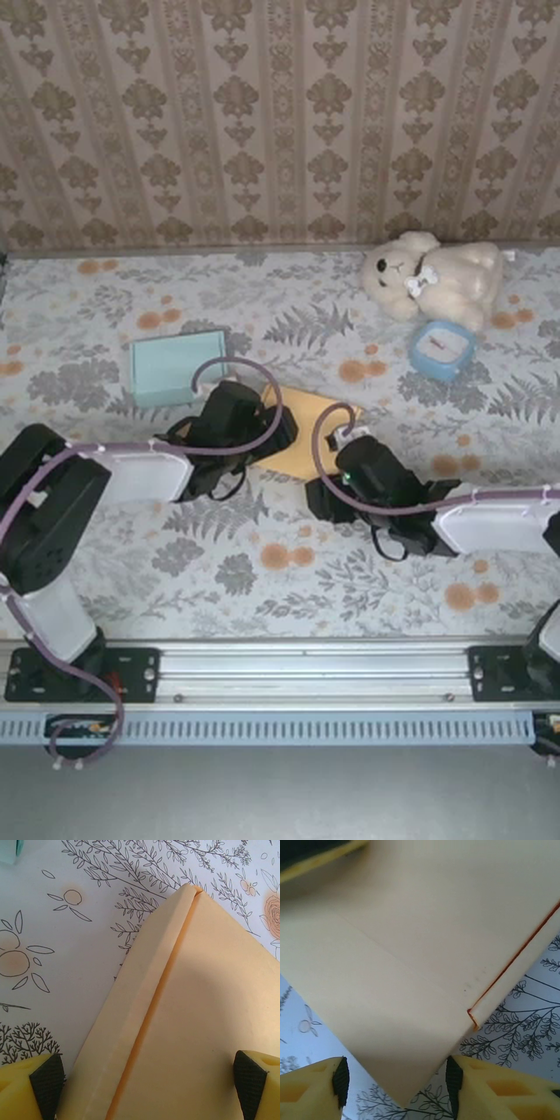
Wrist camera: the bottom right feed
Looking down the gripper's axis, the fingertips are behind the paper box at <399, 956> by 0.017 metres.
